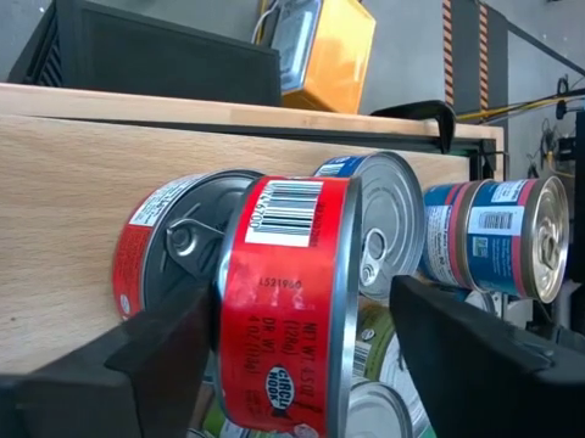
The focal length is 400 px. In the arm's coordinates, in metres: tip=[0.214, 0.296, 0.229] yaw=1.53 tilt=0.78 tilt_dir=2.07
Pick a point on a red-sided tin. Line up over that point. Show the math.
Red-sided tin: at (283, 304)
Spot straight below the gripper: (304, 291)
Gap right in the picture ≈ -0.014 m
Gap up in the picture ≈ -0.002 m
Picture right, in the arm's axes = (cos(yaw), sin(yaw)) = (cos(1.53), sin(1.53)) = (0.041, 0.999)
Picture up, in the arm's axes = (-sin(yaw), cos(yaw)) = (-0.999, 0.041)
Move = gap right * picture right + gap up * picture up = -0.014 * (0.041, 0.999) + (-0.002) * (-0.999, 0.041) = (0.001, -0.014) m
Target = tip + move = (0.214, 0.296) + (0.001, -0.014) = (0.215, 0.282) m
Distance to move = sqrt(0.001^2 + (-0.014)^2) = 0.014 m
Lined up to begin with (within 0.02 m)? 0.014 < 0.02, so yes
